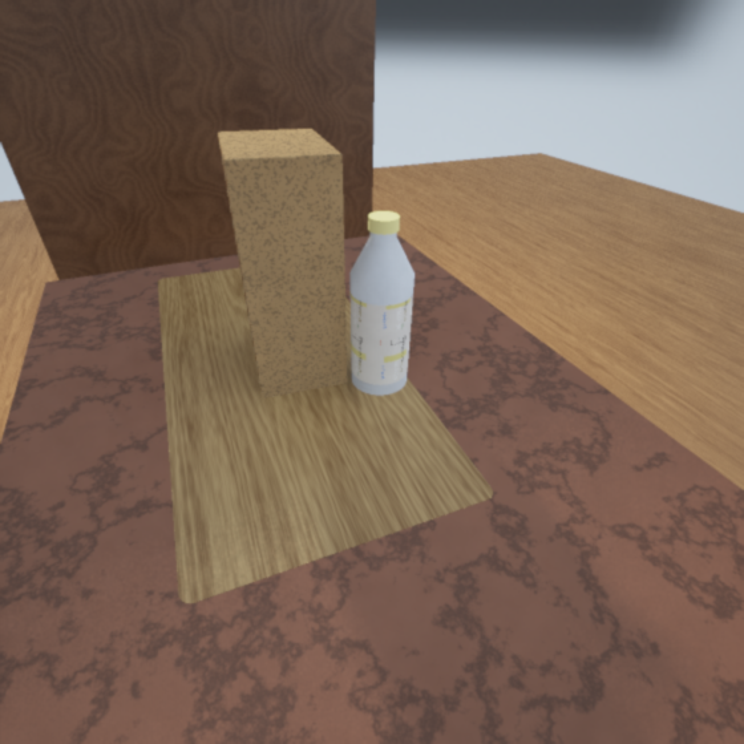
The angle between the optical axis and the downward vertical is 53°.
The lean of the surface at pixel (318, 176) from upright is 0°.
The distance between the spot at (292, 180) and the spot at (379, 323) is 6.2 inches.
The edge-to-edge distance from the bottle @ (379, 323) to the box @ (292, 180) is 0.3 inches.
